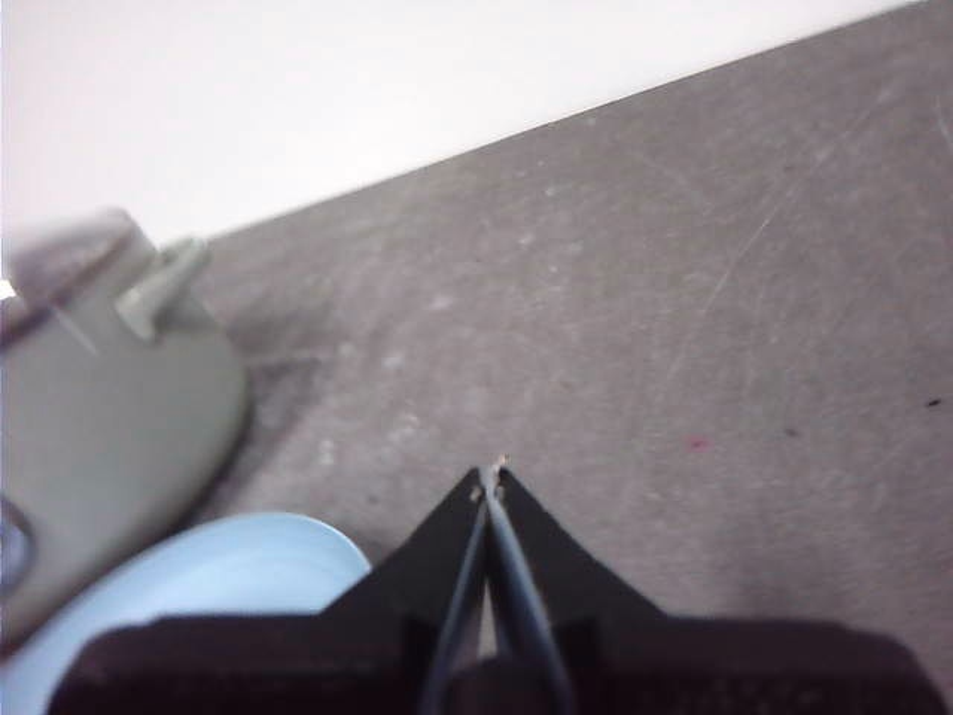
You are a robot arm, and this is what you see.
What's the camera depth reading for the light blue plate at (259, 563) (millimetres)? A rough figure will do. around 313 mm
